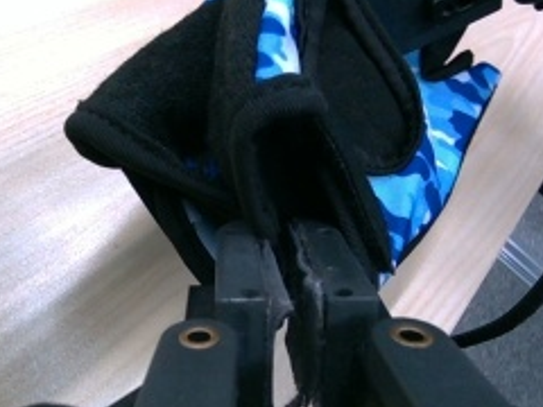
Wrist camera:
Question: what's the real distance pixel (424,159) to pixel (480,55)
Answer: 20.8 cm

Question: what's the real distance pixel (209,68) to pixel (143,32)
Answer: 12.1 cm

Question: what's the real distance pixel (503,369) to pixel (200,209)
Answer: 107.5 cm

Question: Pixel (503,369) or pixel (424,159), which one's closer?
Answer: Pixel (424,159)

Question: how far away is pixel (209,68) from the camera in this shot
Answer: 9.9 cm

Question: Can you tell if pixel (143,32) is closer to the camera than pixel (197,243)?
Answer: No

Question: Depth-wise, which is further back, pixel (480,55) or pixel (200,209)?
Answer: Pixel (480,55)

